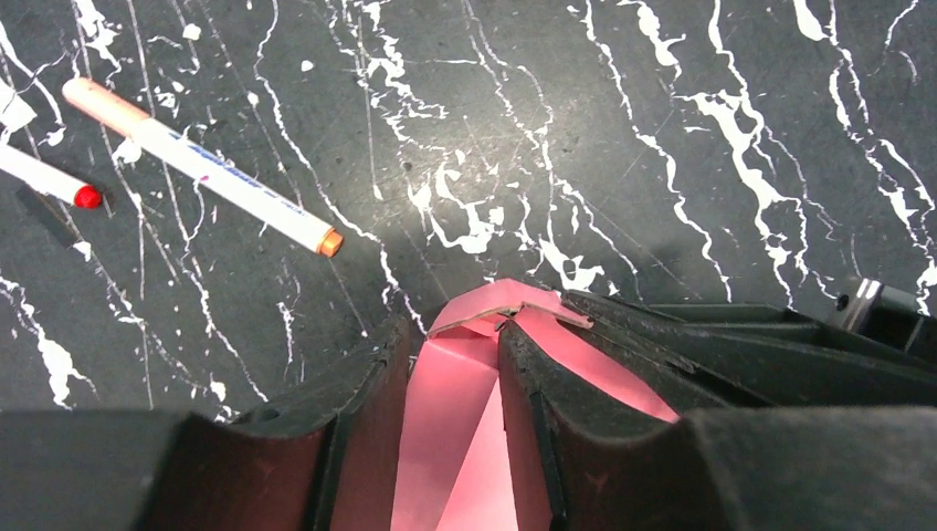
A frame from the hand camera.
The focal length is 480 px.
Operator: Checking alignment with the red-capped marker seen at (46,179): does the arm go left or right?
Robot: Left.
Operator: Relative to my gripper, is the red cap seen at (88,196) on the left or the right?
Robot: Left.
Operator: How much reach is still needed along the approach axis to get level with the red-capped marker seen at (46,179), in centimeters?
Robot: 6.8 cm.
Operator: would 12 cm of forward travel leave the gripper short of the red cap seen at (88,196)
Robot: Nope.
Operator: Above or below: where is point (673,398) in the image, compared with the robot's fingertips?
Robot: Below.
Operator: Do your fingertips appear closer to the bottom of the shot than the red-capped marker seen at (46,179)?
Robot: Yep.
